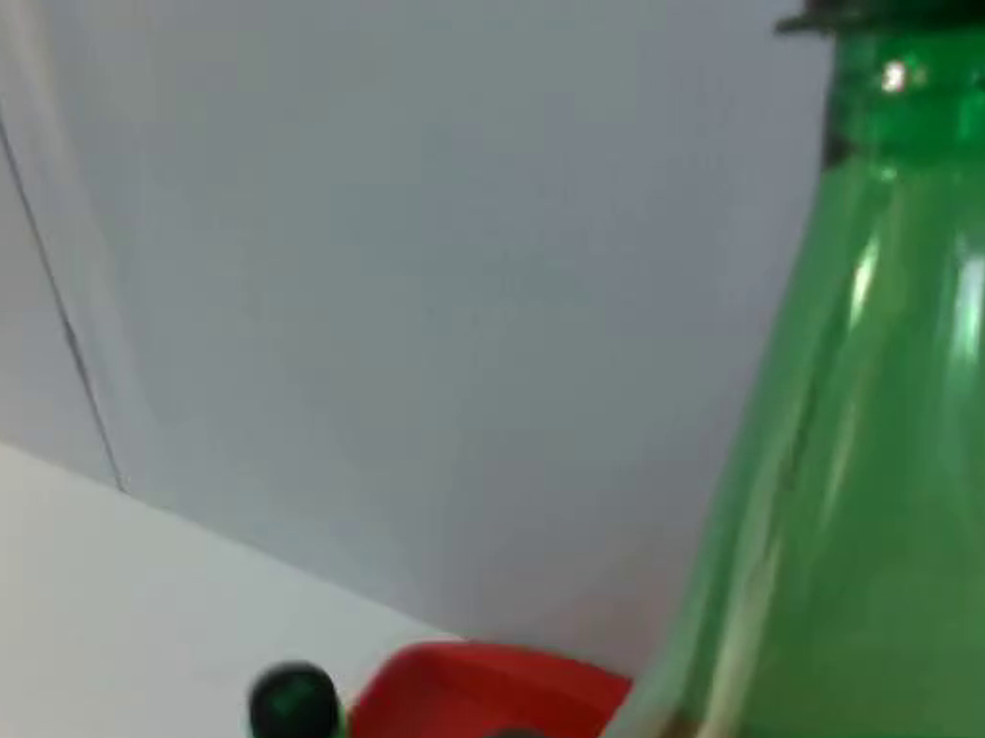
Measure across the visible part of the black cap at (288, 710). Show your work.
Real size ≈ 2.9 cm
Edge pixels: (250, 710), (340, 710)
Size in pixels = 340 − 250 = 90 px
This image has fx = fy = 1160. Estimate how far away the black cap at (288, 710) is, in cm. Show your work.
Distance = focal length × real size ÷ size in pixels = 1160 × 2.9 ÷ 90 = 37.4 cm
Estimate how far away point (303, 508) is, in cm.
67.0
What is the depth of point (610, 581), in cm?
56.4
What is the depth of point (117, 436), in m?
0.723
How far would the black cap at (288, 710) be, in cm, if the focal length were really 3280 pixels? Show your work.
Distance = focal length × real size ÷ size in pixels = 3280 × 2.9 ÷ 90 = 105.7 cm
